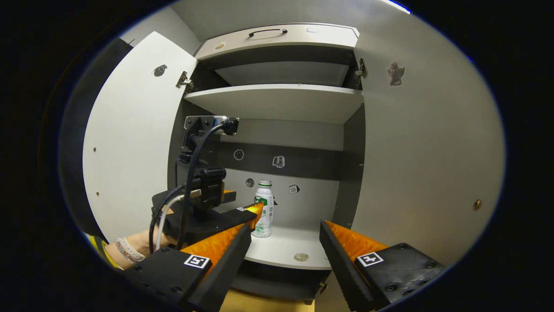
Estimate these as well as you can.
Estimate the depth separation of the spot at x=314, y=136 relative to the spot at x=358, y=137.
about 7.3 inches

please estimate depth for the grey two-door cabinet @ x=281, y=102
about 14.8 inches

Give me the range from the camera to the spot at x=316, y=212.
about 19.4 inches

Is the camera more than 10 inches away from the spot at x=383, y=223?
no

If you stretched a string from the grey two-door cabinet @ x=281, y=102 straight to the spot at x=227, y=144, how long would it be?
about 12.4 inches

Between the spot at x=227, y=144 and the spot at x=296, y=59, which is at greater depth?
the spot at x=227, y=144

How far is the spot at x=351, y=156 from me, looking through this camera?
about 14.4 inches

